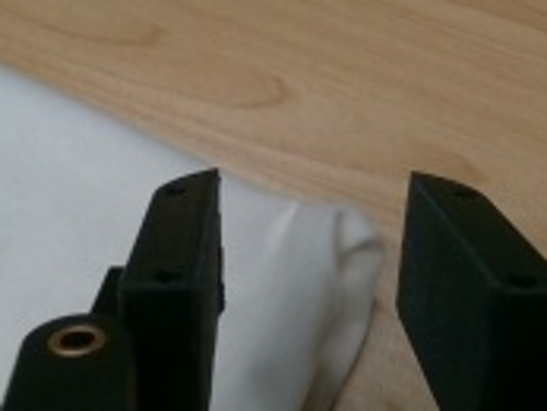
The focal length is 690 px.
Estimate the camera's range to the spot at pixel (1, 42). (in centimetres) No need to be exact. The depth is 19 cm.
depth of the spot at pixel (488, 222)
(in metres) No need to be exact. Approximately 0.09 m.
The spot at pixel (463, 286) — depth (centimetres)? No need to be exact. It's about 8 cm away.
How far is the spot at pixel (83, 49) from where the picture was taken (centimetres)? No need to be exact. The camera is 19 cm from the spot at pixel (83, 49).
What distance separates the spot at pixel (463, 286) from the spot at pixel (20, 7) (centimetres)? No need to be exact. It comes to 17 cm.
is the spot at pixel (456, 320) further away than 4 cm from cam Yep
